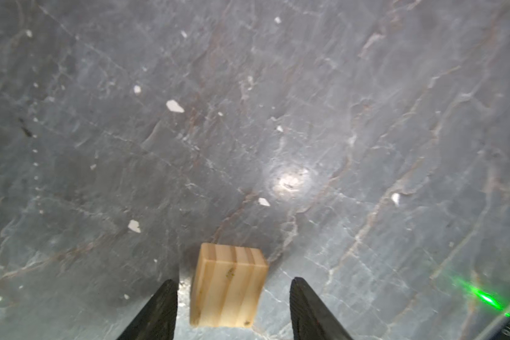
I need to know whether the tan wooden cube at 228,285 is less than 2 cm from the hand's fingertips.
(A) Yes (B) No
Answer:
(A) Yes
